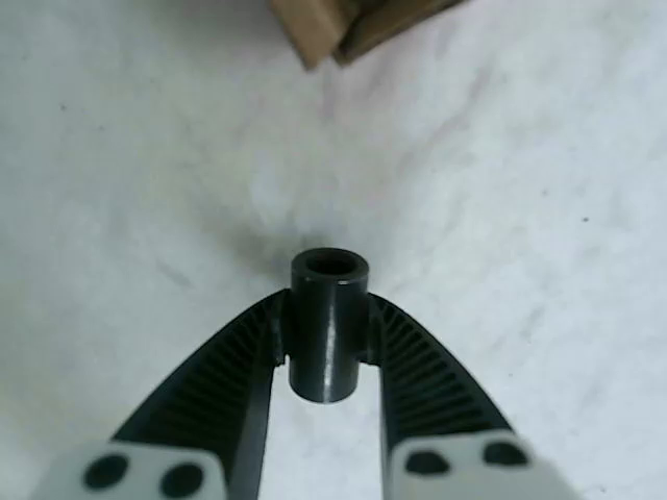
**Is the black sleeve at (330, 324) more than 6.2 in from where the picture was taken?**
No

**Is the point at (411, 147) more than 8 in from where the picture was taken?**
No

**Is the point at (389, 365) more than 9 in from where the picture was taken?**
No

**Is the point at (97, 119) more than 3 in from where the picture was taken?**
Yes

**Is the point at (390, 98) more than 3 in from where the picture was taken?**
Yes

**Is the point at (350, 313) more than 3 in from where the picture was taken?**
Yes

